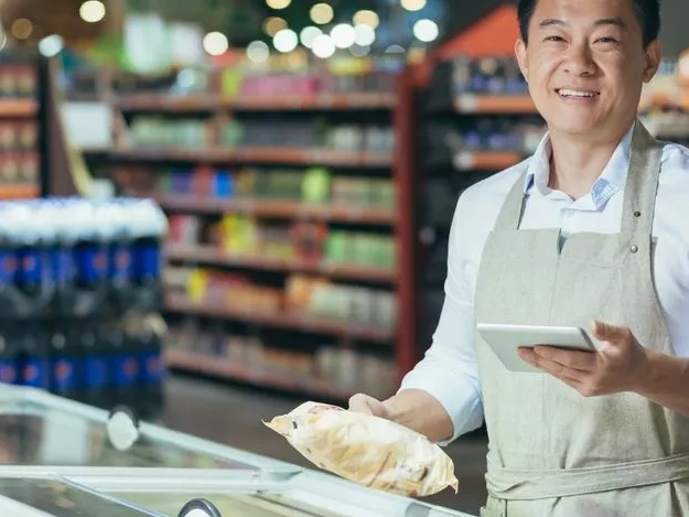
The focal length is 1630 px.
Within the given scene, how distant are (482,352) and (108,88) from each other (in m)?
10.5

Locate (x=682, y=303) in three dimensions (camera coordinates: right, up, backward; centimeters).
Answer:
(53, -7, -253)

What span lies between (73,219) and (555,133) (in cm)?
464

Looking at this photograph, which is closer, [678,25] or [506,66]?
[506,66]

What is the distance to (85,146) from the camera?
501 inches

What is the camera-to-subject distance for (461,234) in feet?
9.24

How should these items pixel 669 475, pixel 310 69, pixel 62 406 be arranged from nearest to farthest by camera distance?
pixel 669 475
pixel 62 406
pixel 310 69

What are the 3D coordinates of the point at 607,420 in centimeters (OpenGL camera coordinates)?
(41, -25, -254)

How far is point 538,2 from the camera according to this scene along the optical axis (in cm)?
266

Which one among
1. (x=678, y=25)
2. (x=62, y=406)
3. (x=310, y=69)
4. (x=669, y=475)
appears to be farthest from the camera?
(x=678, y=25)

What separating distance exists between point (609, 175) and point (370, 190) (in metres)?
7.50

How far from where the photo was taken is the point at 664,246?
99.5 inches

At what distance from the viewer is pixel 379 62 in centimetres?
1101

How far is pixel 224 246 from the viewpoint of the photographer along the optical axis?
11.8 meters

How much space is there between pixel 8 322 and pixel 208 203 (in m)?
4.85

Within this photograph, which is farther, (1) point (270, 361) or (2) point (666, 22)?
(2) point (666, 22)

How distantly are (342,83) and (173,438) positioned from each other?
7.36 m

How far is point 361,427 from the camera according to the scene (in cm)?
241

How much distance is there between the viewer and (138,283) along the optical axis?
7208 mm

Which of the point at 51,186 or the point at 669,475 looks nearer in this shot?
the point at 669,475

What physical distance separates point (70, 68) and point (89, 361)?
8.44 meters

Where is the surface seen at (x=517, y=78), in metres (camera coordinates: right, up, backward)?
(0.97, 1.01, -9.06)

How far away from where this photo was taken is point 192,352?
12.0m
